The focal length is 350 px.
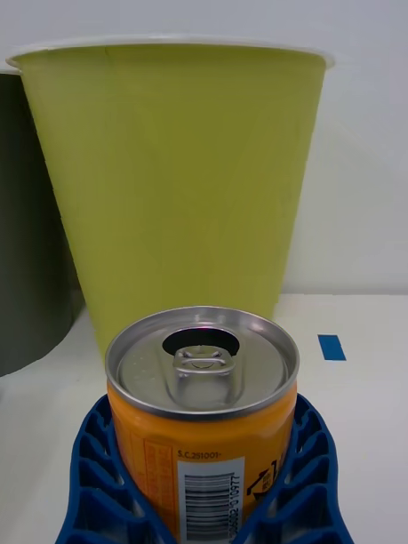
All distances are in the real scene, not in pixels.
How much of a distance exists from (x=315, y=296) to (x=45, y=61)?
1.138 ft

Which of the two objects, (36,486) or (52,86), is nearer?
(52,86)

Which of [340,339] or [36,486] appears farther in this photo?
[340,339]

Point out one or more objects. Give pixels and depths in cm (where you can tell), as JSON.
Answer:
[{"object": "can", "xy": [204, 409]}, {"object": "light green bin", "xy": [170, 176], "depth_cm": 18.2}]

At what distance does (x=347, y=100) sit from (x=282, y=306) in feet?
0.71

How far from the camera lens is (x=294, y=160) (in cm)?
21.0

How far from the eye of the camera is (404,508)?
0.633ft

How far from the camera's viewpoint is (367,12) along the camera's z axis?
0.955 ft

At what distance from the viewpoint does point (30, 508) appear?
0.642ft

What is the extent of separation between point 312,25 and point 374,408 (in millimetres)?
317

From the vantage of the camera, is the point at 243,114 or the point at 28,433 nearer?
the point at 243,114

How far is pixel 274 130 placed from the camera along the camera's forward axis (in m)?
0.18

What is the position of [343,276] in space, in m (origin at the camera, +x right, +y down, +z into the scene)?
(0.164, 0.005, 0.409)

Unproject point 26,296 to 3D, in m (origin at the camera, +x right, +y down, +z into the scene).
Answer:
(-0.145, 0.020, 0.283)

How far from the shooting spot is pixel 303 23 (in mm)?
297

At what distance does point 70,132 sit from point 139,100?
0.05 meters

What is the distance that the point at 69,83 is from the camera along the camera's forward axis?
0.17m

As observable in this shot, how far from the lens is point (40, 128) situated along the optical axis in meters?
0.20
